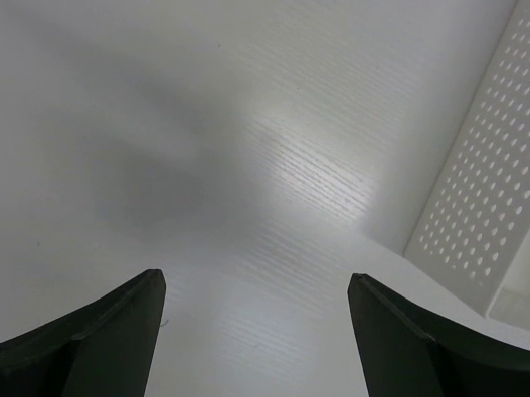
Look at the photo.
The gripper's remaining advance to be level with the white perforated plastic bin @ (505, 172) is 9cm.
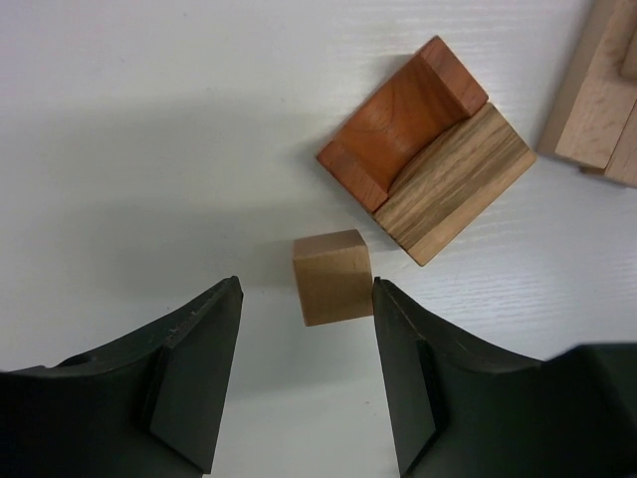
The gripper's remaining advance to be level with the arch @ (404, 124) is 5cm.
